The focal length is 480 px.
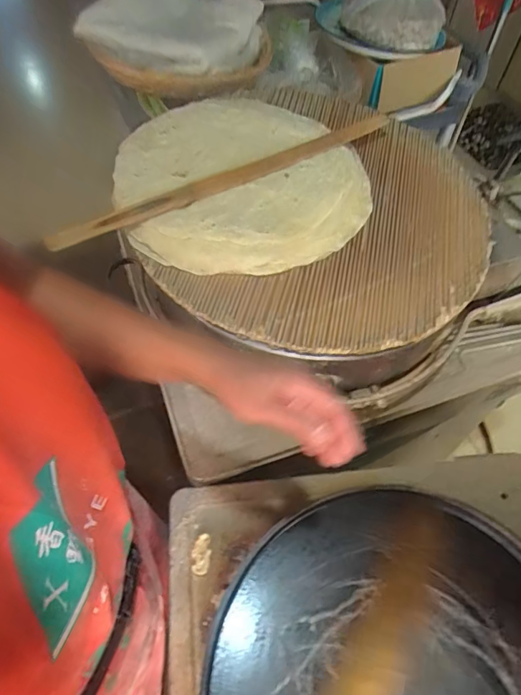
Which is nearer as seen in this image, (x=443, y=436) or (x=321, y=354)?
(x=321, y=354)

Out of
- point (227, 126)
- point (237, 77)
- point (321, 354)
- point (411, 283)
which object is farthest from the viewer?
point (237, 77)

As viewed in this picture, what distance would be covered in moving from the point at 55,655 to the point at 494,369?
904 millimetres

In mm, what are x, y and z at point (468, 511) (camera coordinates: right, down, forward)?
(321, 252, 740)

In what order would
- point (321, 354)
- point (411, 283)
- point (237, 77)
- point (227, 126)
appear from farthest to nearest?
1. point (237, 77)
2. point (227, 126)
3. point (411, 283)
4. point (321, 354)

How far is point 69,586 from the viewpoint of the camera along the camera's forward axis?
27.0 centimetres

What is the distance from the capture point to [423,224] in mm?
832

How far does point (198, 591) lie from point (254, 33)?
1.249m

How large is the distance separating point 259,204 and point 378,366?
12.92 inches

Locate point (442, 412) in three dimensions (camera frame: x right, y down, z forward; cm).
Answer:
(36.2, 12.7, 94.7)

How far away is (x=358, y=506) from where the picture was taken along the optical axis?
748mm

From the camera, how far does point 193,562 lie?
0.724m

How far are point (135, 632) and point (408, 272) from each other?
0.606 metres

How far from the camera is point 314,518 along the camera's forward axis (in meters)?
0.741

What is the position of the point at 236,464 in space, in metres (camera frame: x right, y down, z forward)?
(-0.040, 0.198, 0.818)

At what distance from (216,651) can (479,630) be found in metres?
0.363

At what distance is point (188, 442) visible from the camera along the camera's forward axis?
83.3 centimetres

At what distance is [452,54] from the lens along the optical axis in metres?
1.199

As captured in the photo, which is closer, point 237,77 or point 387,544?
point 387,544

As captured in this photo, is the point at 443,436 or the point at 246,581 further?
the point at 443,436

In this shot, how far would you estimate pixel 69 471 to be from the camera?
1.033 feet

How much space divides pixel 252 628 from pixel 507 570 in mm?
385

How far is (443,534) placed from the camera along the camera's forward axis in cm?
73.5
